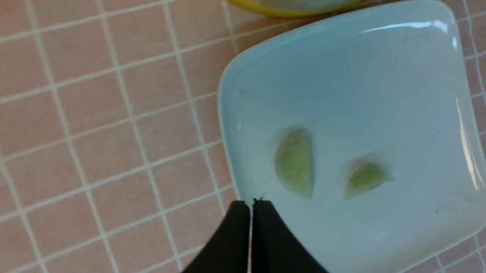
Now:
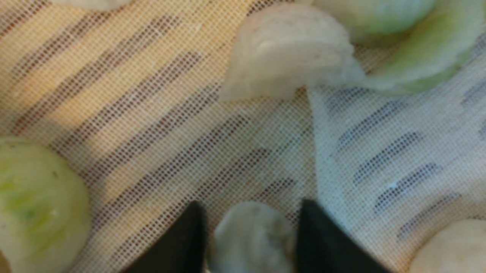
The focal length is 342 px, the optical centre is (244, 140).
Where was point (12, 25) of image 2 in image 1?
out of view
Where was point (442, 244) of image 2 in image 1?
out of view
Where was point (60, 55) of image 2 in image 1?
out of view
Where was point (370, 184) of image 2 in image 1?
out of view
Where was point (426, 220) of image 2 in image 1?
out of view
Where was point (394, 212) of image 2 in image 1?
out of view
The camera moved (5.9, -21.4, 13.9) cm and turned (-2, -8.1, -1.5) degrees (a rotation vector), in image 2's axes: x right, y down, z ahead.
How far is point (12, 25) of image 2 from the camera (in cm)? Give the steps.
In image 1: out of view, so can't triangulate
Depth ≈ 10.7 cm
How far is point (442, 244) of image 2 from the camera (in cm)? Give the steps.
In image 1: out of view, so can't triangulate
Depth ≈ 12.9 cm
